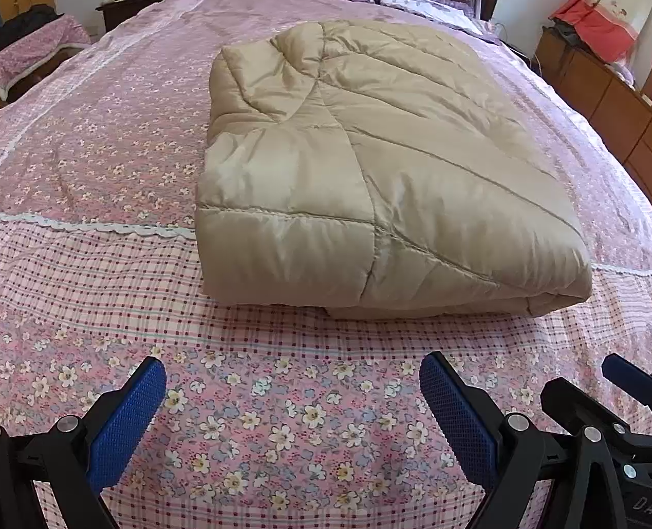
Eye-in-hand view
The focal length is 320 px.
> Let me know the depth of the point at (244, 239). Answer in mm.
118 mm
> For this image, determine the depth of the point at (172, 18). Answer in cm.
60.5 cm
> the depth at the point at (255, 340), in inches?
6.0 in
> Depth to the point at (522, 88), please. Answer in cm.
63.7 cm
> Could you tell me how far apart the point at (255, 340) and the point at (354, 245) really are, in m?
0.071 m
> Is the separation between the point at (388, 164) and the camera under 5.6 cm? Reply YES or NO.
NO
